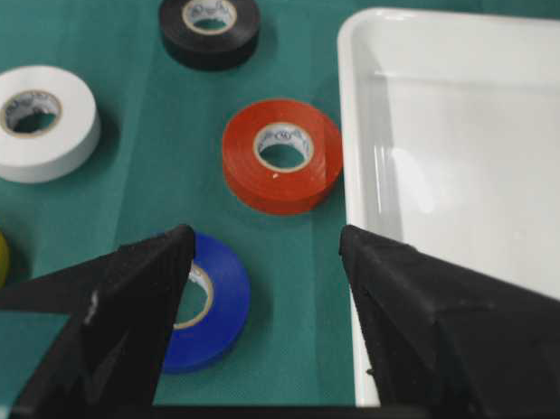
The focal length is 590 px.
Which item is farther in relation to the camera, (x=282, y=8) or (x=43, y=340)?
(x=282, y=8)

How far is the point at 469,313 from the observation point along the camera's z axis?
0.290ft

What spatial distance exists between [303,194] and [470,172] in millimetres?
117

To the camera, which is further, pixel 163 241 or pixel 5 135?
pixel 5 135

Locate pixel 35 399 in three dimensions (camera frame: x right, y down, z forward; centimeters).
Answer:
(-3.2, 2.5, 7.7)

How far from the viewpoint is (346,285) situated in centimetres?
33.3

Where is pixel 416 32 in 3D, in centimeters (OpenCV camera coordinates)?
(9.0, -11.7, 39.0)

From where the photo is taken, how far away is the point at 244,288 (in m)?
0.31

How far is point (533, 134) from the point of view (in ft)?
1.31

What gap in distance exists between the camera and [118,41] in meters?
0.41

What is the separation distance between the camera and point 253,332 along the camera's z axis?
12.43 inches

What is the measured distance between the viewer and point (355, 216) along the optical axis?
307 mm

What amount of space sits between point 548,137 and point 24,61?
0.36 m

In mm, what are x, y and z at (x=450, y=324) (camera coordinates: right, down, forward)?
(25, 17, 84)

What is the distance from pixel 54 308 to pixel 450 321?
0.196ft

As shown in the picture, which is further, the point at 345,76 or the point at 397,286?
the point at 345,76

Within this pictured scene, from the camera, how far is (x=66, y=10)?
42.5 centimetres

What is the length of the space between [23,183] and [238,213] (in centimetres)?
13.0

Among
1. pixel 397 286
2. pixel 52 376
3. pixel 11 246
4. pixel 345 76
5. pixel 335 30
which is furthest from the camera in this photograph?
pixel 335 30

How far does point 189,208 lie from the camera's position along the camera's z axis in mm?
351

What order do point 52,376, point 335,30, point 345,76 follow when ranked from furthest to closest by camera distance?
point 335,30
point 345,76
point 52,376

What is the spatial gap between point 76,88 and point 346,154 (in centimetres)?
17.3

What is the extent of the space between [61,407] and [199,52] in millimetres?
336
